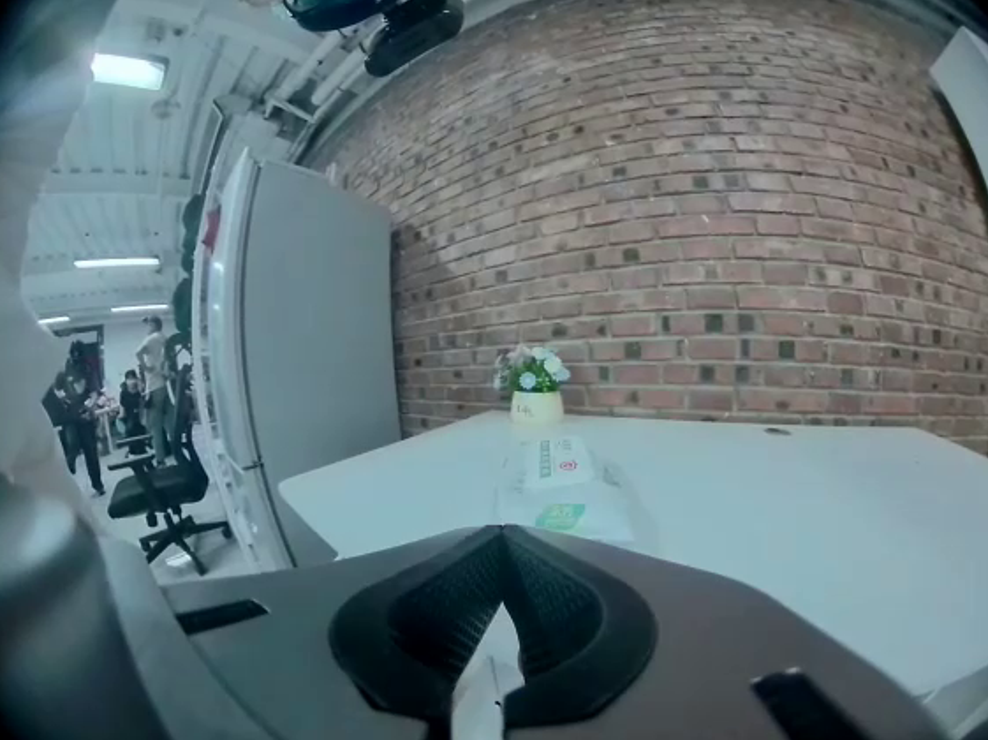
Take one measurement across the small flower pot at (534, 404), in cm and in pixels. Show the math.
Physical span ≈ 11.8 cm
Edge pixels: (511, 409), (562, 409)
Span in the image = 562 − 511 = 51 px
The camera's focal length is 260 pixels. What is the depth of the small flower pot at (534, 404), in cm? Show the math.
Depth = focal length × physical span ÷ span in the image = 260 × 11.8 ÷ 51 = 60.2 cm
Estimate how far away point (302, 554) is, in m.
0.572
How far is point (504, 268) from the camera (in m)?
0.721
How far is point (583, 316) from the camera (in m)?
0.647
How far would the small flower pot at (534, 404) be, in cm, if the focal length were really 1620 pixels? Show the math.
Depth = focal length × physical span ÷ span in the image = 1620 × 11.8 ÷ 51 = 374.8 cm
